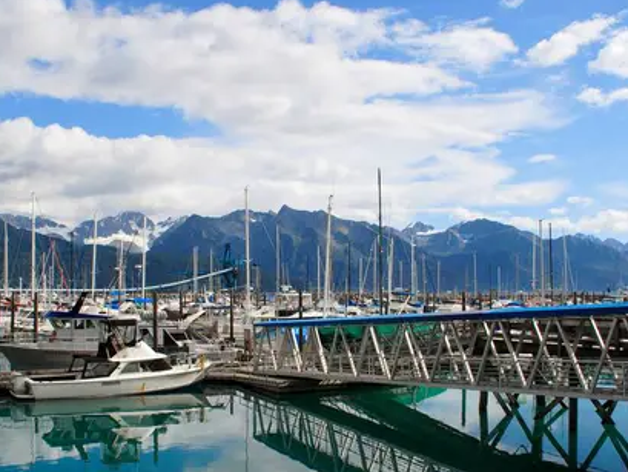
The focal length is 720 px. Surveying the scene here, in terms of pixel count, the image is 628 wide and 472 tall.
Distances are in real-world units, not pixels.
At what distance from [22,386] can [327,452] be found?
1878 centimetres

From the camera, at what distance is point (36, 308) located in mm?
63244

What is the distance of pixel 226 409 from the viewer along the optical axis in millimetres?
38513

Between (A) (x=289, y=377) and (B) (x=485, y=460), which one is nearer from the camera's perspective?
(B) (x=485, y=460)

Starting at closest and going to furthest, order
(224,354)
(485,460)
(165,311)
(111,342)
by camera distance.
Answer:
(485,460)
(111,342)
(224,354)
(165,311)

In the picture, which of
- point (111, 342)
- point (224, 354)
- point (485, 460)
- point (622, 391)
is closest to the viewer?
point (622, 391)

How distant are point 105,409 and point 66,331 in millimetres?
14362

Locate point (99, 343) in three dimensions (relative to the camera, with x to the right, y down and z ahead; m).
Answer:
(-14.01, 7.02, 46.46)

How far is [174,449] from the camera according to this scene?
29.5 metres

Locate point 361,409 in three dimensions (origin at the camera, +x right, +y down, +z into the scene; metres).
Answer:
(2.53, 9.24, 37.82)

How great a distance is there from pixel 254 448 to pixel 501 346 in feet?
62.3

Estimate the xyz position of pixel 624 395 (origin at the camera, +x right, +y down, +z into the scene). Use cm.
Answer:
(982, 507, 2257)

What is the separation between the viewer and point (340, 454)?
2920cm

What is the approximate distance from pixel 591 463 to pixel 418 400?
16.0 metres

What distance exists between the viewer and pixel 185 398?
1625 inches

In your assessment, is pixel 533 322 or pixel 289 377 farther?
pixel 289 377

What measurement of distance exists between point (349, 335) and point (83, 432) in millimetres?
23314

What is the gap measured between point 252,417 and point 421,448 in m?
10.1

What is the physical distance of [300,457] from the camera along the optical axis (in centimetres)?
2874

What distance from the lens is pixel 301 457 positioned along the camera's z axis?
28770 millimetres

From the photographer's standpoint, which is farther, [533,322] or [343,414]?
[343,414]

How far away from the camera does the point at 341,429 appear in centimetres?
3335

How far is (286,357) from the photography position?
42674 millimetres
